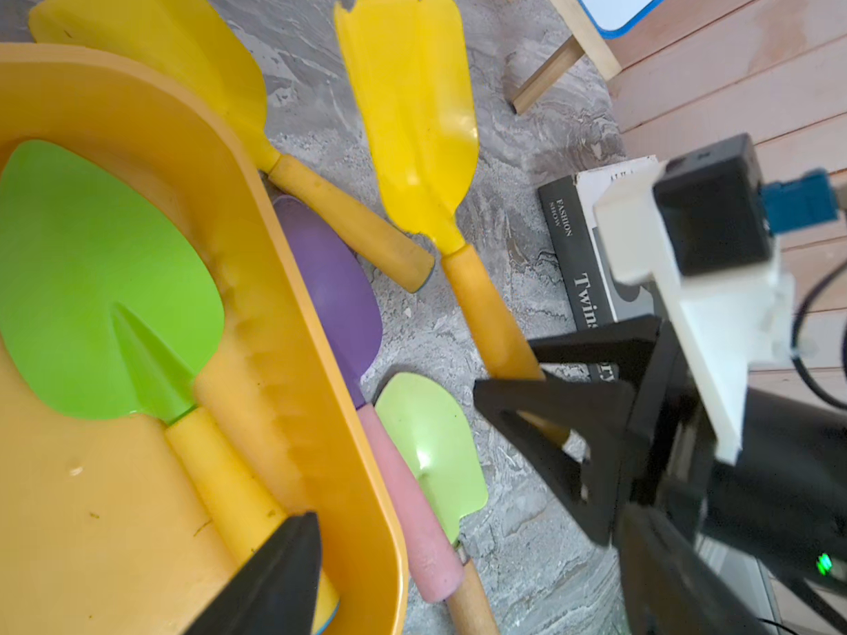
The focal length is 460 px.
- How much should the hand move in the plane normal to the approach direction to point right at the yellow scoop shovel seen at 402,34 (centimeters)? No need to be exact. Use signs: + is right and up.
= (-3, 8)
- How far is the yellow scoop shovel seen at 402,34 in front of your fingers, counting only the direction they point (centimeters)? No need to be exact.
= 13
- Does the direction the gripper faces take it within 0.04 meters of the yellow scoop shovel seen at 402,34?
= no
